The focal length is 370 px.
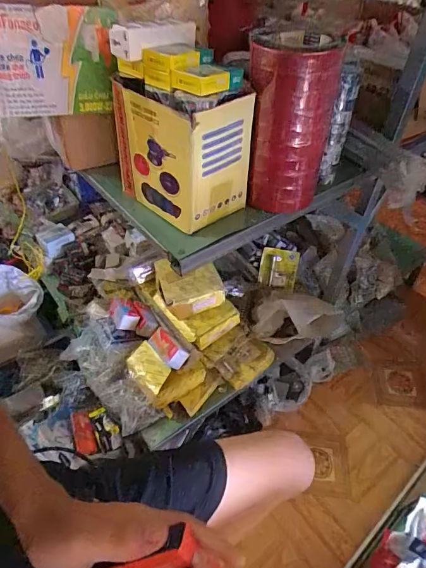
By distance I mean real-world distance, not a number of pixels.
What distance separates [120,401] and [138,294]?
32.5 cm

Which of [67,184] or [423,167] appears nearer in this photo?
[423,167]

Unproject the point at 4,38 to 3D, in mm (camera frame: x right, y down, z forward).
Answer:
(-269, -316, 477)

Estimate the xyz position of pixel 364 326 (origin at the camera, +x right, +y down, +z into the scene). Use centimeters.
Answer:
(53.0, 15.0, 129.8)

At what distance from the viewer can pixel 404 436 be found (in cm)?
110.1

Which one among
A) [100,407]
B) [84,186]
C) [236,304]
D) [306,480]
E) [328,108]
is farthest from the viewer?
[84,186]

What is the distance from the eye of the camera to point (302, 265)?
1.176m

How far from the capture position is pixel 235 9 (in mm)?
764

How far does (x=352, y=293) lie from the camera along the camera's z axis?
1161mm

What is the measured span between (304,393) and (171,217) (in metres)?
0.768

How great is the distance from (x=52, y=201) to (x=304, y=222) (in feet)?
3.005

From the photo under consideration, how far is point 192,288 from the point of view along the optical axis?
95.9 centimetres

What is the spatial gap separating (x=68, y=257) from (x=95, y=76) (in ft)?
2.487

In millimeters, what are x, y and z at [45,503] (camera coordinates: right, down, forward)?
(-131, 171, 289)

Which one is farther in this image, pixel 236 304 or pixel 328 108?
pixel 236 304

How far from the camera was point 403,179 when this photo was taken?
2.088ft

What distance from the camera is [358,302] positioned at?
1.165 meters

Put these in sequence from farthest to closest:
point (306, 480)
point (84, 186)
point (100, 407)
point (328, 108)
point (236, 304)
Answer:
point (84, 186) > point (236, 304) > point (100, 407) > point (306, 480) > point (328, 108)

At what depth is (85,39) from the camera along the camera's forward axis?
51.4 cm

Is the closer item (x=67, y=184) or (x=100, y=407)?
(x=100, y=407)

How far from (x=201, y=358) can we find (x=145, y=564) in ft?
2.219

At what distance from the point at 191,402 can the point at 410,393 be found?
28.25 inches

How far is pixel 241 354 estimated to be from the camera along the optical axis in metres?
0.979
